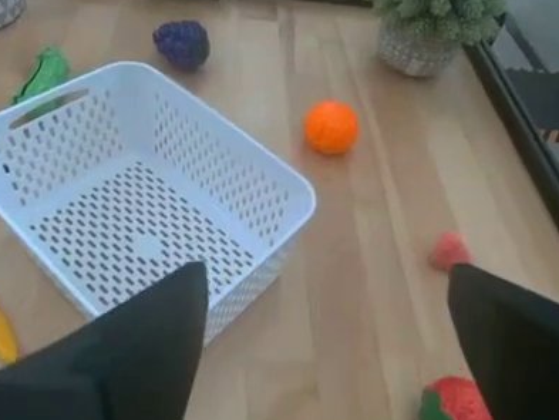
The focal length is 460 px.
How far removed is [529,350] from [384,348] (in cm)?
26.4

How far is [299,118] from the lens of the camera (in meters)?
0.471

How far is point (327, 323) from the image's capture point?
0.335m

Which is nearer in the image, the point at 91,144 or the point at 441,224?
the point at 91,144

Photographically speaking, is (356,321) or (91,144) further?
(91,144)

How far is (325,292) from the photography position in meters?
0.350

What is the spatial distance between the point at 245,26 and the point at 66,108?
0.981 feet

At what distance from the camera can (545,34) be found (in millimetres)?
2553

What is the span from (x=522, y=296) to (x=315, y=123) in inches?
13.98

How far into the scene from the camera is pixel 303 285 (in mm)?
351

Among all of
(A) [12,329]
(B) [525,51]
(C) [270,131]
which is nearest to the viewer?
(A) [12,329]

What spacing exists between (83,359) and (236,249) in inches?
11.75

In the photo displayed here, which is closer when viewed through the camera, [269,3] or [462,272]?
[462,272]

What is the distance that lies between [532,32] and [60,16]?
2.739 metres

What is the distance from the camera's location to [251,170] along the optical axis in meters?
0.331

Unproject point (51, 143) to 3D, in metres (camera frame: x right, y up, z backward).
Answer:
(-0.169, 0.050, -0.338)

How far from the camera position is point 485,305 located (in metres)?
0.091

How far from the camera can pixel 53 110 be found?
0.325 meters

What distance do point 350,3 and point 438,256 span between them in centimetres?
41.3

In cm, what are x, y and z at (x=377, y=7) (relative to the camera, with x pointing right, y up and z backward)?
(10.6, 21.8, -49.6)

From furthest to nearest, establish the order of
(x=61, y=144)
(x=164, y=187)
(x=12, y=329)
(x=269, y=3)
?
(x=269, y=3) > (x=164, y=187) > (x=61, y=144) > (x=12, y=329)

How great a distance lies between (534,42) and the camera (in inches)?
97.99

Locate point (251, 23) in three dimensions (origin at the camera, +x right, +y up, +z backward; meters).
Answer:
(-0.035, 0.230, -0.567)
